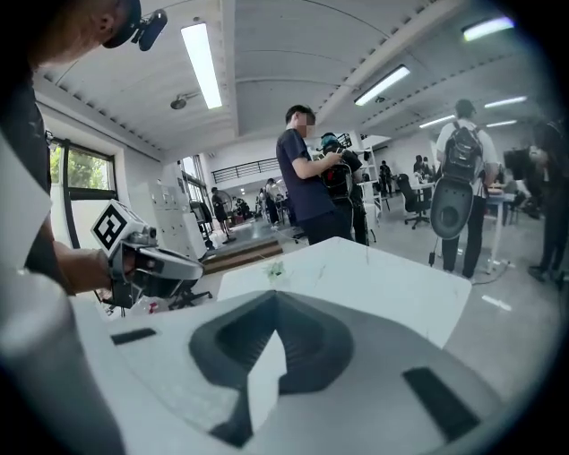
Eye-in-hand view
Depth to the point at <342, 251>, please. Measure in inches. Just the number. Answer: 24.4
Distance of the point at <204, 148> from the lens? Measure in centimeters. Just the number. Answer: 246.8
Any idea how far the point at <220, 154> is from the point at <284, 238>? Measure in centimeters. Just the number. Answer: 346.2
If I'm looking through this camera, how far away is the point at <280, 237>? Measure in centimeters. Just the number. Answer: 330.3
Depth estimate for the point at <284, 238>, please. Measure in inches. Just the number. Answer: 129.0
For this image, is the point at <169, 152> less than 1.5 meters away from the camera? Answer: no
